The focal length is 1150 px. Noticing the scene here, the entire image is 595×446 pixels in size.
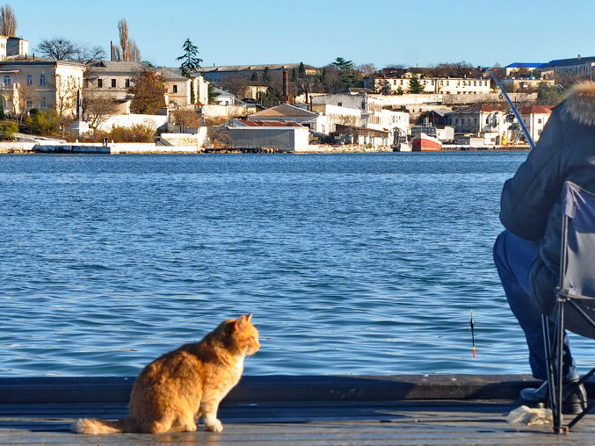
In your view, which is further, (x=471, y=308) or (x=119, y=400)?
(x=471, y=308)

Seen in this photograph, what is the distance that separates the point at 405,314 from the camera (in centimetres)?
1224

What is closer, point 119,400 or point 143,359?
point 119,400

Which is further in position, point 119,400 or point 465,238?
point 465,238

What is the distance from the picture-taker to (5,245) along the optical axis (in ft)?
70.6

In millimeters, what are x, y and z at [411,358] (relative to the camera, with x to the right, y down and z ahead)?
(937, 1114, 9445)

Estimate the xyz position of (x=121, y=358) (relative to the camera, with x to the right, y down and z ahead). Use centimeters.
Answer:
(-144, 111, 947)

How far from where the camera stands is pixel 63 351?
32.6ft

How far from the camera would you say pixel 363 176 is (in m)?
68.0

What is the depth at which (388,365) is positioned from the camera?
9.11 m

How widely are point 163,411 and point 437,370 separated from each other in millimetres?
5573

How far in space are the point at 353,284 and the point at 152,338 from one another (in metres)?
5.07

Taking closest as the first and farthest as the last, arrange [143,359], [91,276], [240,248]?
1. [143,359]
2. [91,276]
3. [240,248]

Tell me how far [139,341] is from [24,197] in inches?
1309

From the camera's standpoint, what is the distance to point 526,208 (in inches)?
146

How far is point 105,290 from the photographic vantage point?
14.5m

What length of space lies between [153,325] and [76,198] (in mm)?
31066

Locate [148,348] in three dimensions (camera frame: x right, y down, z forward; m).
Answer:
(-1.29, 1.09, 10.01)

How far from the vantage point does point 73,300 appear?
44.6ft

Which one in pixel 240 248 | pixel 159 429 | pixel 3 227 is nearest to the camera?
pixel 159 429

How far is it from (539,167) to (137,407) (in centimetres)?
149

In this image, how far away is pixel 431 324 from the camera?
37.7 feet

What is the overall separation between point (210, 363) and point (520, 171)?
1185 mm
